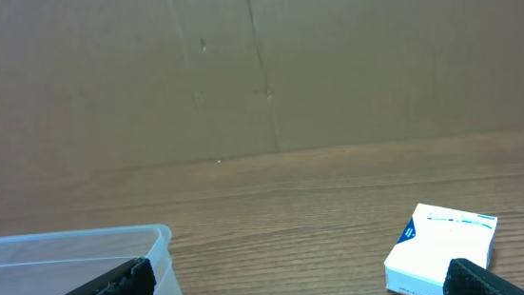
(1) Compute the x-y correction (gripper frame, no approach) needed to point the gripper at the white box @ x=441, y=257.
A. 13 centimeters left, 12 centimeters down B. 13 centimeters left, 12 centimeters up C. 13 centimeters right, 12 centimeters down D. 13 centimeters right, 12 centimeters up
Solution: C
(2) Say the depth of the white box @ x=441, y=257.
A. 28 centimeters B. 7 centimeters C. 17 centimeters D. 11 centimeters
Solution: A
